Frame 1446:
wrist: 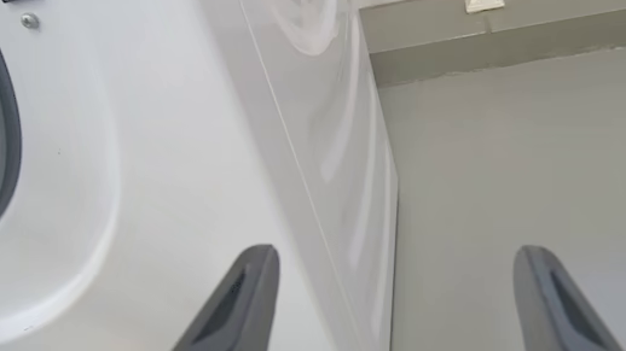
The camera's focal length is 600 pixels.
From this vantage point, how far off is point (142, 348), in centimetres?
46.5 cm

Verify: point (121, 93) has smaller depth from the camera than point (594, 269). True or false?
true

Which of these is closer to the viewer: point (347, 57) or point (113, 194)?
point (113, 194)

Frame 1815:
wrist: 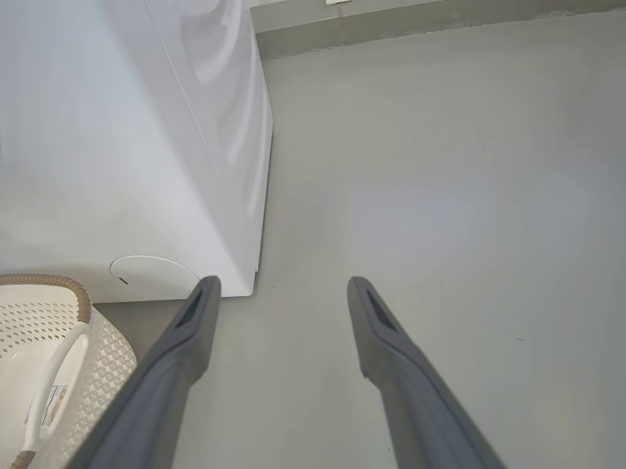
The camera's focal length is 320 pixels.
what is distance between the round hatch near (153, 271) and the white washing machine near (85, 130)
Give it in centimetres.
19.1 cm

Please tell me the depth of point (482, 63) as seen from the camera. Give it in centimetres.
69.8 cm

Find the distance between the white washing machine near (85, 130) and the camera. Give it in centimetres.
21.0 cm

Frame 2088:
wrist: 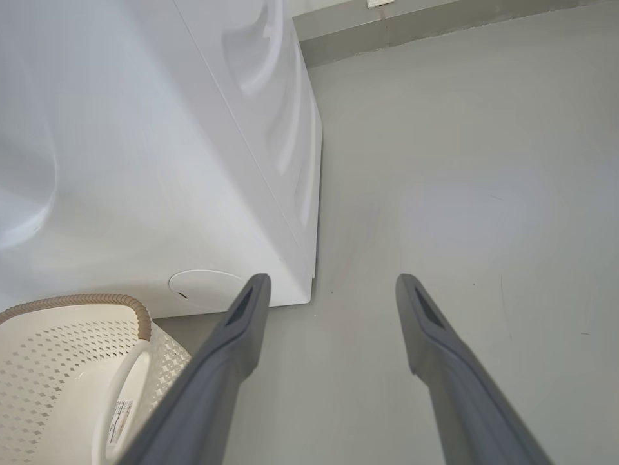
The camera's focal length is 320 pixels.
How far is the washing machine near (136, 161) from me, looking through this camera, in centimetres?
24.3 cm

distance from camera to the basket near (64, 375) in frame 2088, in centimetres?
48.4 cm

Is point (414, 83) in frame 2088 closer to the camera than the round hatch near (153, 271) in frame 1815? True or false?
false

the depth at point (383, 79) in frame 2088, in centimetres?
72.8 cm

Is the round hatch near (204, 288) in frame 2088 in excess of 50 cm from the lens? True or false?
false

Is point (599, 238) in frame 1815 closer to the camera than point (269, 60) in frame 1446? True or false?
false

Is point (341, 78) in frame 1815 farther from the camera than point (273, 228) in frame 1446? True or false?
true

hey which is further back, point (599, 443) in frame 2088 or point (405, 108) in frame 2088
point (405, 108) in frame 2088

